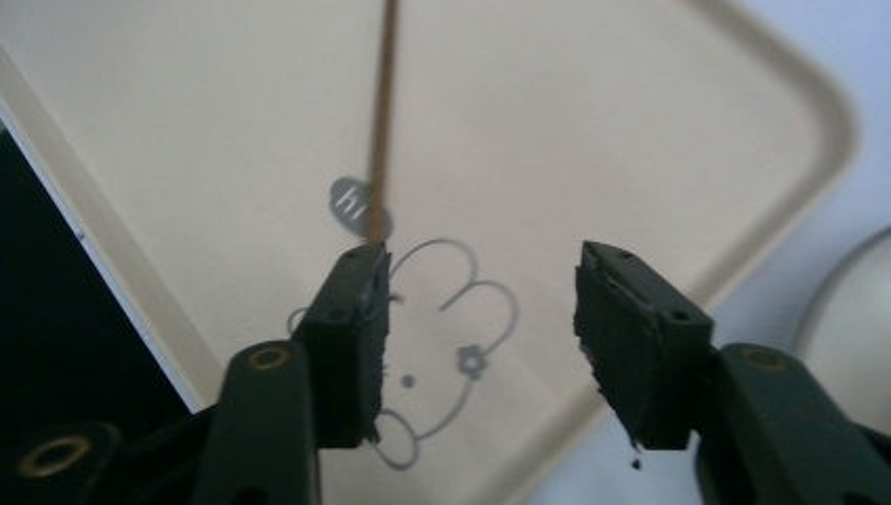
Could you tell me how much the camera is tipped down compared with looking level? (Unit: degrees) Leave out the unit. 74
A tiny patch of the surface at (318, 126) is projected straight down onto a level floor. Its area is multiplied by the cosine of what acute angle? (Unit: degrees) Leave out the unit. 1
